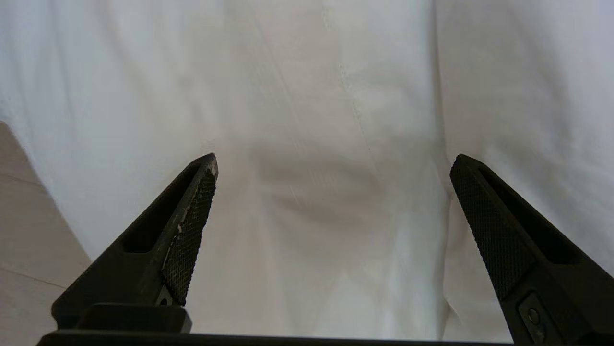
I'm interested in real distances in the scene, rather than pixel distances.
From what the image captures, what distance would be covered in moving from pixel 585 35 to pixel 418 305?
0.552ft

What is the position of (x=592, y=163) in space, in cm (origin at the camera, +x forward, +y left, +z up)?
(15.5, -14.1, 0.7)

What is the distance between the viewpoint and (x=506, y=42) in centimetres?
14.5

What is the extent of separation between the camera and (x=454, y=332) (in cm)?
20.5

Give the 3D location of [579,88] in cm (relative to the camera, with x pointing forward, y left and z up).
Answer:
(15.0, -13.0, 4.2)

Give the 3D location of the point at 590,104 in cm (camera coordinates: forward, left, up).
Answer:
(15.2, -13.7, 3.5)

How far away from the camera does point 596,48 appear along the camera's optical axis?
0.492ft

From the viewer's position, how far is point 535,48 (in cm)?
14.8

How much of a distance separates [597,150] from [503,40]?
0.074 meters

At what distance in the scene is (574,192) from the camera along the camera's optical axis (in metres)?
0.159

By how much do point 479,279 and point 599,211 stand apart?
7.0 cm

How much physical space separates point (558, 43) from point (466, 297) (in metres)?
0.145

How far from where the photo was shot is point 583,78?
0.493 feet

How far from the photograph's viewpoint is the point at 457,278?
0.186 meters

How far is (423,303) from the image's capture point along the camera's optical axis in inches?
7.67

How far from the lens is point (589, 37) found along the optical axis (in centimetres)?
14.9
